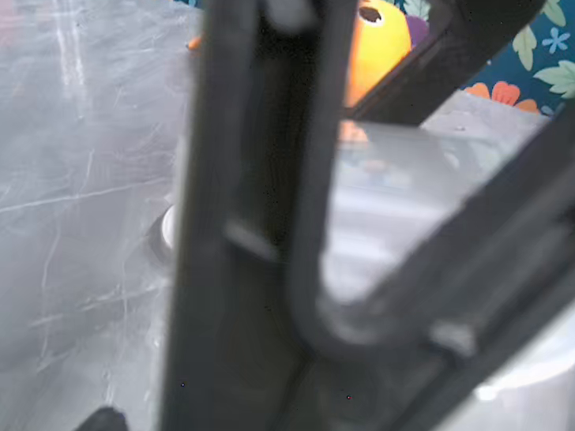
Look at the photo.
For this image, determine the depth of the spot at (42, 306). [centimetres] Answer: 33.4 centimetres
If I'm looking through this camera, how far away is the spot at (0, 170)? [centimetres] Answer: 41.7 centimetres
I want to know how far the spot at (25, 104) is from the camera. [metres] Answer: 0.479 metres
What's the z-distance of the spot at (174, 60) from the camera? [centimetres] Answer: 55.9 centimetres
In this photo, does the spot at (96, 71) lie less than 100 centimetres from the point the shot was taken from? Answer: Yes
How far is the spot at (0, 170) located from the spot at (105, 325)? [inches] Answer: 6.4 inches
